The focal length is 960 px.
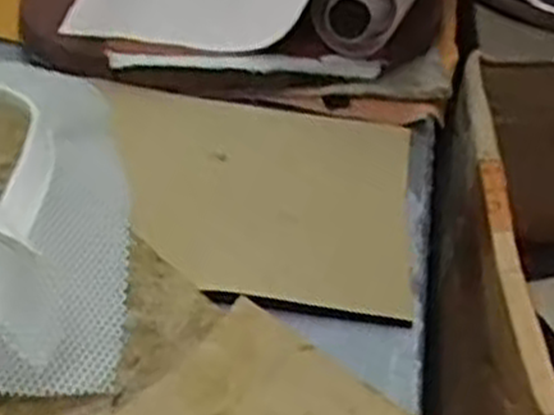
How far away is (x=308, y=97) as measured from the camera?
2.182ft

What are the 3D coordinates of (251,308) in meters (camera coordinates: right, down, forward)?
(-0.013, 0.051, 0.494)

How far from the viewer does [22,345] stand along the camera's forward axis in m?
0.450

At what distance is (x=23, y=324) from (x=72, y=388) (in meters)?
0.039

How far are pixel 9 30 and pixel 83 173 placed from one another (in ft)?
0.693

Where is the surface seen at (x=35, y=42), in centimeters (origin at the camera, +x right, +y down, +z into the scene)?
(-17.1, -11.7, 67.2)

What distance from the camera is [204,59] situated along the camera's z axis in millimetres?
662

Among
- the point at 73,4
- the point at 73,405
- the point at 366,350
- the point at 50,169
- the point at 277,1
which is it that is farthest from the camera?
the point at 277,1

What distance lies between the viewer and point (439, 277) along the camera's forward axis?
26.63 inches

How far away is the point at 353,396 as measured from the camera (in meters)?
0.453

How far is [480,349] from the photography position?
550mm

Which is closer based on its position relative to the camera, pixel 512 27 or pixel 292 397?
pixel 292 397

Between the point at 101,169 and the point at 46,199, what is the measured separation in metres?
0.047

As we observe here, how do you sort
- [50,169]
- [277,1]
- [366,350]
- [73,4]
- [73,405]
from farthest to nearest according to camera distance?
[277,1], [73,4], [50,169], [366,350], [73,405]

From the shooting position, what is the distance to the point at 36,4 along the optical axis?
68.8cm

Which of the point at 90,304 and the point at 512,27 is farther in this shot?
the point at 512,27

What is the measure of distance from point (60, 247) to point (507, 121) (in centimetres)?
38.5

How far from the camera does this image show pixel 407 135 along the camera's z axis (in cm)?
65.4

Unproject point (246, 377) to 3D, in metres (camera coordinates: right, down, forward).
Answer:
(-0.015, 0.081, 0.461)

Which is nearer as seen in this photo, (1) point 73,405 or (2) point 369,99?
(1) point 73,405

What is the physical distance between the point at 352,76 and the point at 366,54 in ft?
0.060

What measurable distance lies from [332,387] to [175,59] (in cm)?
29.0

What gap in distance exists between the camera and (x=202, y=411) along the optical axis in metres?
0.445
